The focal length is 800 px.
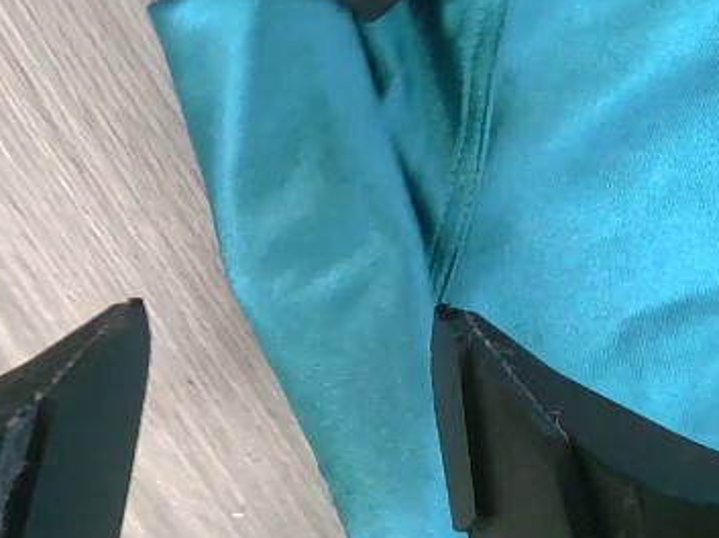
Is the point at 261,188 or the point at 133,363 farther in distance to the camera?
the point at 261,188

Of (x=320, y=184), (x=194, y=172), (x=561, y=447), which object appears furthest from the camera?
(x=194, y=172)

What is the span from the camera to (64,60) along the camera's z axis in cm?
20.0

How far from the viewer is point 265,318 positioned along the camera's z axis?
0.19 meters

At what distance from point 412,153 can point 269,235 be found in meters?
0.04

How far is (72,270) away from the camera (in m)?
0.21

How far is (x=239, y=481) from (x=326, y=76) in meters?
0.12

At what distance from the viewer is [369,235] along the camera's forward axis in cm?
18.4

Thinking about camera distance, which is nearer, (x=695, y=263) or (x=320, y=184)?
(x=320, y=184)

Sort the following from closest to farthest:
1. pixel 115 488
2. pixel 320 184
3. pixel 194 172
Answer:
pixel 115 488, pixel 320 184, pixel 194 172

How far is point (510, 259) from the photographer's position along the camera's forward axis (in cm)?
21.3

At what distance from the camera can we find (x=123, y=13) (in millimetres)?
198

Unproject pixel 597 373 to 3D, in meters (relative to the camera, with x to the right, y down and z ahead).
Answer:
(0.064, 0.028, 0.220)

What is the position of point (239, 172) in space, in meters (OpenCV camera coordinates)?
(-0.028, -0.022, 0.183)

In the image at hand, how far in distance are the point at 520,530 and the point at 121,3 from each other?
16.0cm

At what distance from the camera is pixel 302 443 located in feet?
0.74

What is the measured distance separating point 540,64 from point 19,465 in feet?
0.53

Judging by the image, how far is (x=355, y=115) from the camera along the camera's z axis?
184 mm

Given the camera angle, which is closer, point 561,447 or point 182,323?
point 561,447

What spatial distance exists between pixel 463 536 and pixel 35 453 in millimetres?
124

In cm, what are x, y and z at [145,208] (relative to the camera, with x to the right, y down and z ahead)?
(-5.7, -1.6, 20.9)

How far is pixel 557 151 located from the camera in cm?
20.7
